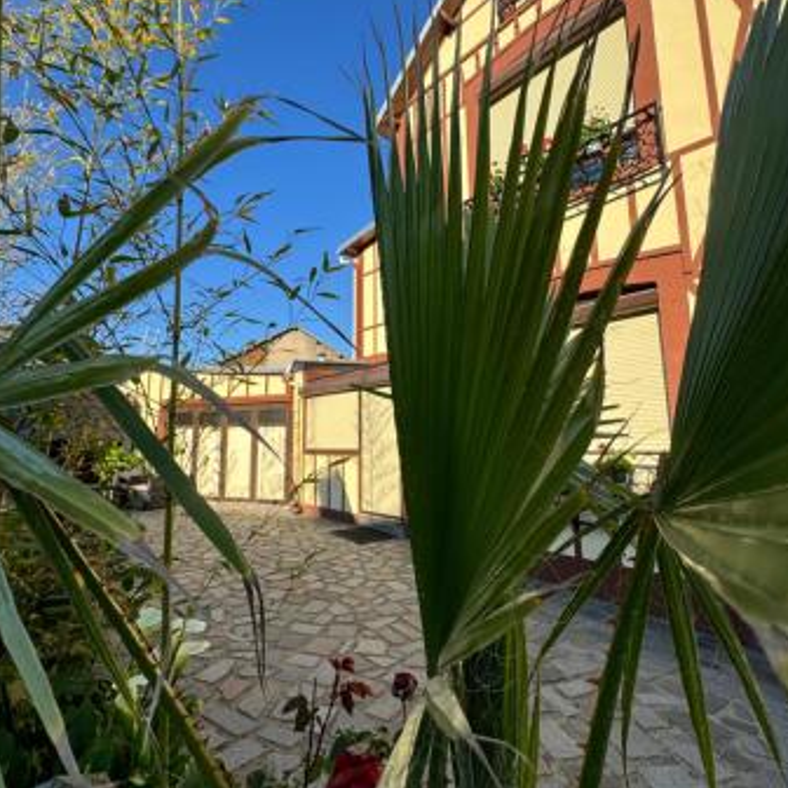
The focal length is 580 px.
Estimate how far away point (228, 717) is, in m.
3.127
